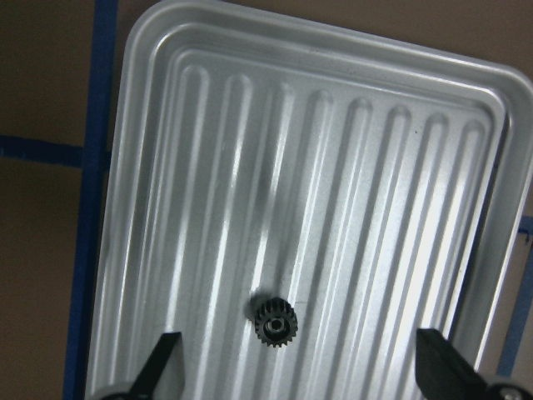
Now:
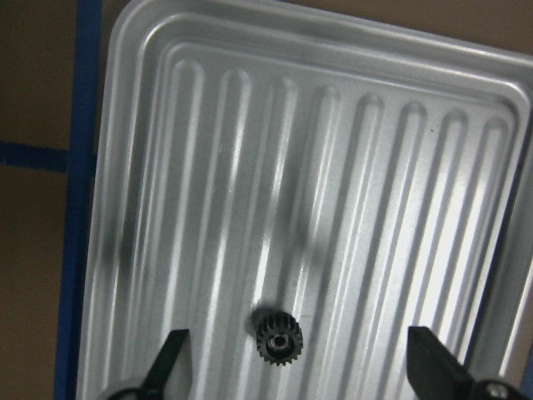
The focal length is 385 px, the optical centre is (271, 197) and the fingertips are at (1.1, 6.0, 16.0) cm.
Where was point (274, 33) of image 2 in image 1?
[273, 42]
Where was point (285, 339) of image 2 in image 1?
[281, 323]
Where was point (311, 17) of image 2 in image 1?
[308, 28]
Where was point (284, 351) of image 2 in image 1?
[280, 333]
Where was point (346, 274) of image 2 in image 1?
[337, 263]
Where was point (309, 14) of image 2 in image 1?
[305, 25]
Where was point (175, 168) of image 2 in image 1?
[182, 164]
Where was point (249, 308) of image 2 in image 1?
[248, 294]
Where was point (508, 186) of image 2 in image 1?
[485, 183]
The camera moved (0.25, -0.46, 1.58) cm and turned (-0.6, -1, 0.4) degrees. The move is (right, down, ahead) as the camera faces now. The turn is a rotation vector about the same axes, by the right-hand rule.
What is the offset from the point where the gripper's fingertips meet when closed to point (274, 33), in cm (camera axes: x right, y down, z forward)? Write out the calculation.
In image 1: (273, 42)
Lens distortion: small
Corrected for the turn = (273, 42) rotated by (0.6, 1, -0.4) degrees = (279, 37)
Parallax in x = 279 - 274 = 5 px, too small to triangulate
Depth by eye ≈ 16.0 cm
Right of the camera = (x - centre x) * depth / focal length = (274 - 271) * 16.0 / 385 = 0.1 cm
Down from the camera = (y - centre y) * depth / focal length = (33 - 197) * 16.0 / 385 = -6.8 cm
From the fingertips = (right, down, depth) - fingertips = (0.1, -6.8, 16.0) - (1.1, 6.0, 16.0) = (-1.0, -12.8, 0.0) cm
Would closing now pinch that exact spot? no
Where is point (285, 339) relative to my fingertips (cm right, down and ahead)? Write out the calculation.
In image 1: (281, 323)
Lens distortion: small
Corrected for the turn = (281, 323) rotated by (0.6, 1, -0.4) degrees = (289, 319)
Parallax in y = 319 - 339 = -20 px
Pixels from centre = 319 - 197 = 122 px
Depth = (focal length * move down - pixels from centre * move ahead) / parallax = (385 * (-0.46) - 122 * 1.58) / (-20) = (-177.1 - 192.76) / (-20) = -369.86 / (-20) = 18.5 cm
Right of the camera = (x - centre x) * depth / focal length = (285 - 271) * 18.5 / 385 = 0.7 cm
Down from the camera = (y - centre y) * depth / focal length = (339 - 197) * 18.5 / 385 = 6.8 cm
From the fingertips = (right, down, depth) - fingertips = (0.7, 6.8, 18.5) - (1.1, 6.0, 16.0) = (-0.4, 0.8, 2.5) cm
Would closing now pinch that exact spot? no
